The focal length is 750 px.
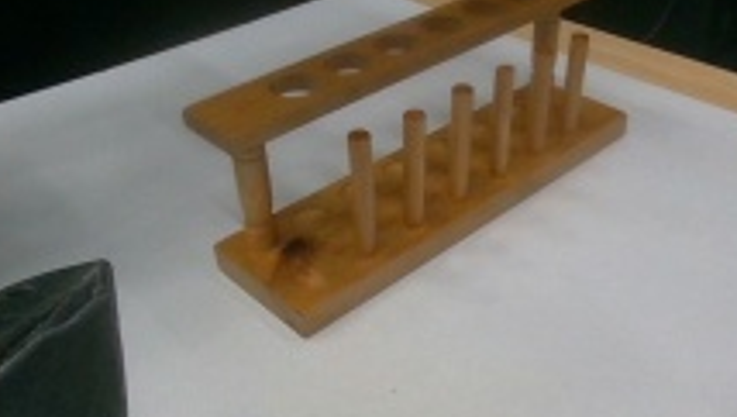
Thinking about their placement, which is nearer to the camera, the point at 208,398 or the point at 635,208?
the point at 208,398

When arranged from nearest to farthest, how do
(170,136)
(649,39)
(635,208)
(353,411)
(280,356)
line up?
(353,411)
(280,356)
(635,208)
(170,136)
(649,39)

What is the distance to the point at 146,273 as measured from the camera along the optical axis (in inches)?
14.07

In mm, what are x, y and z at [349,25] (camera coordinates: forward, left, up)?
(608, 14, 145)

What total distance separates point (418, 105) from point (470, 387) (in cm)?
24.3

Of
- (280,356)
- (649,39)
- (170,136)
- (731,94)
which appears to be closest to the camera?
(280,356)

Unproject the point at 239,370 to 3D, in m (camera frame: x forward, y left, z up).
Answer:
(0.302, 0.052, -0.066)

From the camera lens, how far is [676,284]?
1.074ft

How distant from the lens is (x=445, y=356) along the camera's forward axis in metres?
0.30

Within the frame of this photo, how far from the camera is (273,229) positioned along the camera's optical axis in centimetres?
33.9

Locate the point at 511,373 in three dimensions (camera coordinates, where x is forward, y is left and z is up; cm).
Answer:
(29.0, -5.7, -6.5)

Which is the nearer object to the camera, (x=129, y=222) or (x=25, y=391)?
(x=25, y=391)

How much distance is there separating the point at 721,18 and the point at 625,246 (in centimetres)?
146.5

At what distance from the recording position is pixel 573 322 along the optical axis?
1.025 feet

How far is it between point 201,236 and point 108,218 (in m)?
0.06

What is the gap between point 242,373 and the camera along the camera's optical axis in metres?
0.30

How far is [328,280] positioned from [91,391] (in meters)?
0.24

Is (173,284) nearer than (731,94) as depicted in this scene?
Yes

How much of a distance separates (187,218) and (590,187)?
0.697 ft

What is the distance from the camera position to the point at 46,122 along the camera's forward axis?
0.49m

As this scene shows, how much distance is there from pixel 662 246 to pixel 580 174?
0.07 meters

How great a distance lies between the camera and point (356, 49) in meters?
0.35

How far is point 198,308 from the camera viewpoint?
33.5cm
